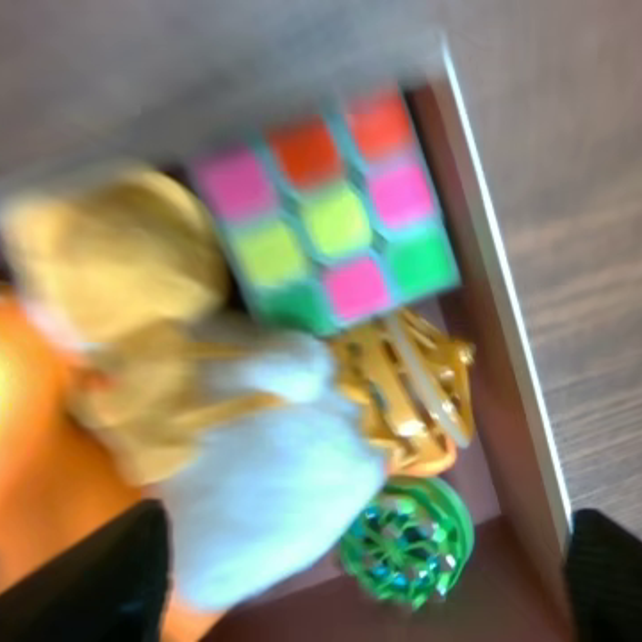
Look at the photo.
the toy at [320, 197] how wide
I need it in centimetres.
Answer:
roughly 5.6 centimetres
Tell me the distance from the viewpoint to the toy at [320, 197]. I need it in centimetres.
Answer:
14.9 centimetres or so.
